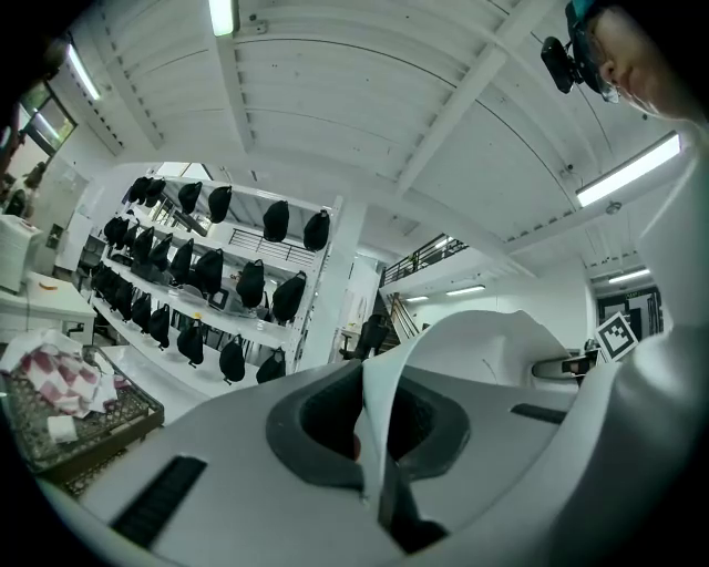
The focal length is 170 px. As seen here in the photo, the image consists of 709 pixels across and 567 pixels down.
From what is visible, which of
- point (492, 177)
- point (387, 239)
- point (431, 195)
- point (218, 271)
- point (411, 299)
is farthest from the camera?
point (387, 239)

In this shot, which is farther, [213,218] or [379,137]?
[379,137]

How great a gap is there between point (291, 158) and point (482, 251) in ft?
9.262

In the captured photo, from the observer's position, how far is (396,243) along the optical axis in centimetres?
732.9

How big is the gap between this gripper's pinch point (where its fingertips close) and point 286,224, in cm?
99.4

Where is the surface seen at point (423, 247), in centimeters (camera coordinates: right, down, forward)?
(206.7, -102.9, 492.5)

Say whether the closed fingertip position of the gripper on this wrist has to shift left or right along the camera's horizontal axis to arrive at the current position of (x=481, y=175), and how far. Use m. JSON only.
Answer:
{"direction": "right", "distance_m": 1.283}

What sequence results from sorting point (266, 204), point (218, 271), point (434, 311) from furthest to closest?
point (434, 311) > point (266, 204) > point (218, 271)

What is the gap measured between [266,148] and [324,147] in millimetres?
706

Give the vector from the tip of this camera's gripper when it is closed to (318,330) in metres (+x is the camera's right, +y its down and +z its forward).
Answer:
(-0.317, 0.350, 1.189)

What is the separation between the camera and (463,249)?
311.2cm

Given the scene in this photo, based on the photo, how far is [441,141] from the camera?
1033mm

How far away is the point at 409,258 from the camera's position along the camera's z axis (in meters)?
5.721

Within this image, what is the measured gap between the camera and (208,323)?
0.721 m

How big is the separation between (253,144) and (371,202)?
63.13 inches

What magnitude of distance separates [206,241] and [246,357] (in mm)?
2166

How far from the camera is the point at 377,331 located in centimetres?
234.9

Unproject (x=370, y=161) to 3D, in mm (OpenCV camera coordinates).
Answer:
(148, -1298, 1585)

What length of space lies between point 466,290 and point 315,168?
3940 millimetres

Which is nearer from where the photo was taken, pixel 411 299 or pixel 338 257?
pixel 338 257

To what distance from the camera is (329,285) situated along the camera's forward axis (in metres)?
1.398

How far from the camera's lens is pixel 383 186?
1734 mm

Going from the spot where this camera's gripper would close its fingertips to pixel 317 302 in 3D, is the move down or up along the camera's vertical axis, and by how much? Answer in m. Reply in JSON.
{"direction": "down", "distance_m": 0.128}

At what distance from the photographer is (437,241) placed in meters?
4.489

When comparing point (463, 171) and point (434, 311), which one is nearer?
point (463, 171)

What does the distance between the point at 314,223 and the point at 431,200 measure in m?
1.639

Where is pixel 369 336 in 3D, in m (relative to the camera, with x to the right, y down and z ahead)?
(0.179, 0.794, 2.315)
